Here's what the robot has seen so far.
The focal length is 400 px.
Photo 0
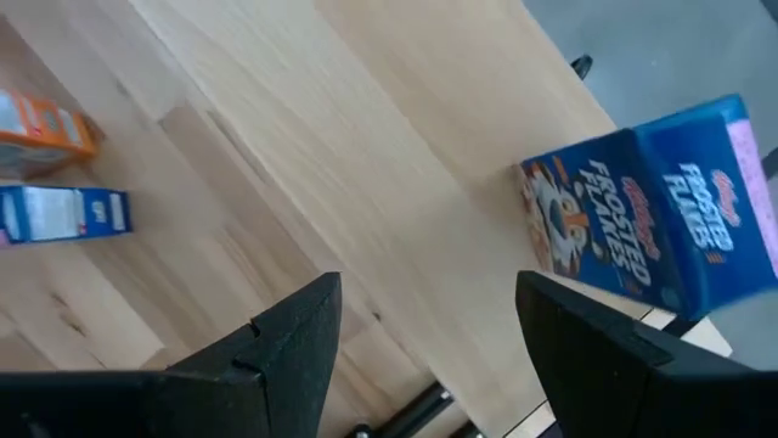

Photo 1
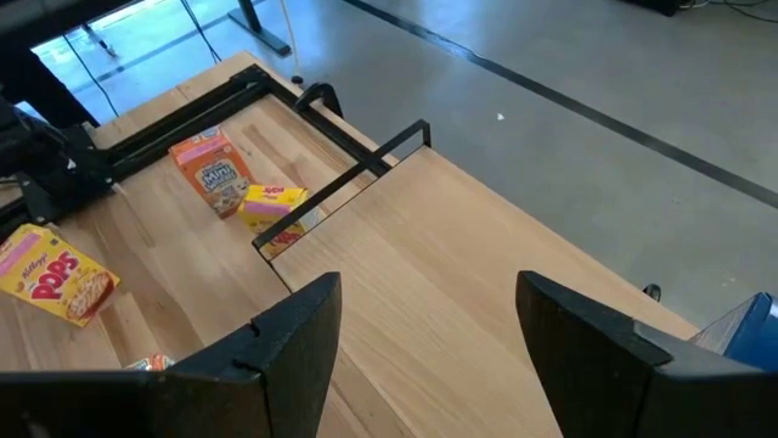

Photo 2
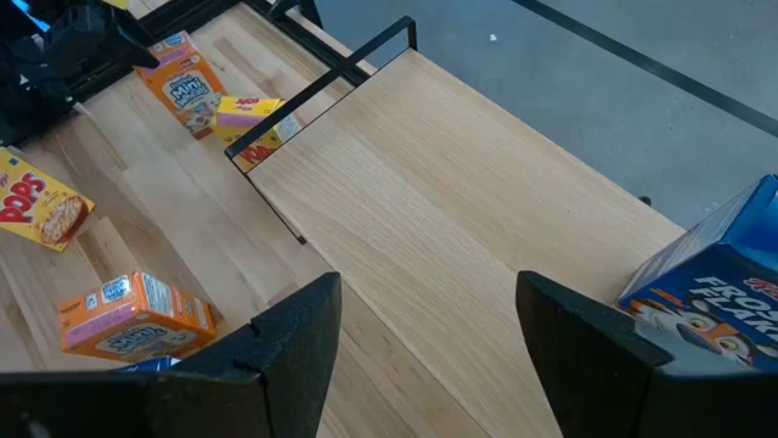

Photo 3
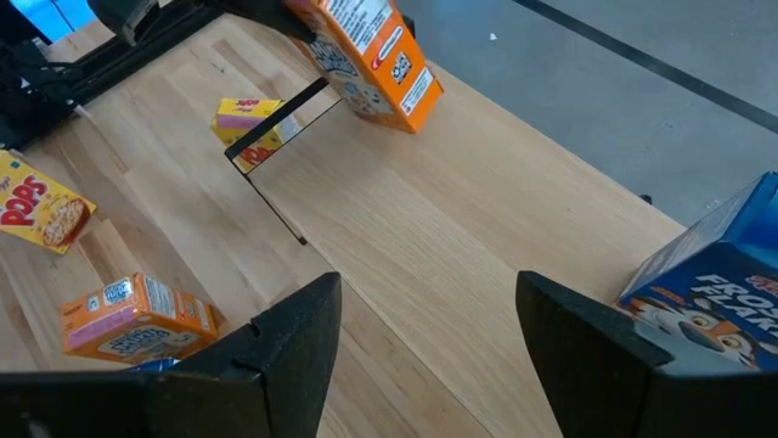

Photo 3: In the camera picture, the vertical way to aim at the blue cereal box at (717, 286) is down.
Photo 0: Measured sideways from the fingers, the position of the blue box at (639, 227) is 3.3 inches to the right.
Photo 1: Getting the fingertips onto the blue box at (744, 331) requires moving 5.3 inches to the right, 1.8 inches down and 1.6 inches forward.
